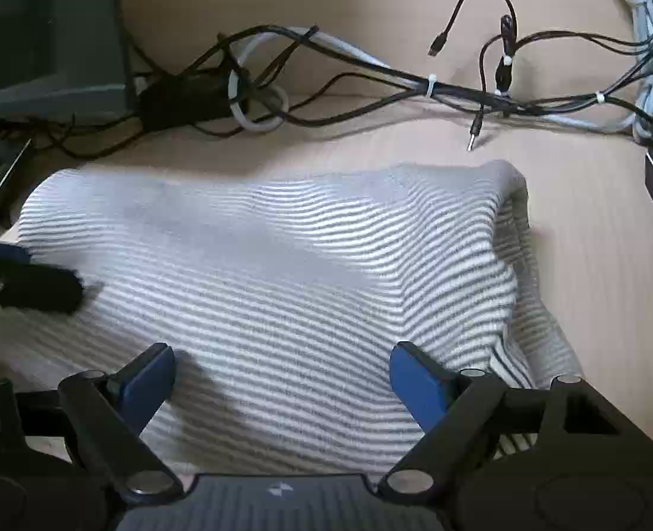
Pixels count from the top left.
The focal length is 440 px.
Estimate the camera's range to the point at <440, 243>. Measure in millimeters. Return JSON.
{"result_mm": 144}

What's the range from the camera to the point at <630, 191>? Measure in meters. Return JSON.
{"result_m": 0.286}

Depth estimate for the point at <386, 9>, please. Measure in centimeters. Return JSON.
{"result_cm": 34.5}

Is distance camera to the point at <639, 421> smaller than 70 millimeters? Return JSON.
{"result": false}

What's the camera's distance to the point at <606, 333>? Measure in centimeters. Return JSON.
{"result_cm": 20.0}

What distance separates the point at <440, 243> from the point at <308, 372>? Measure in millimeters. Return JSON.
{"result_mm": 60}

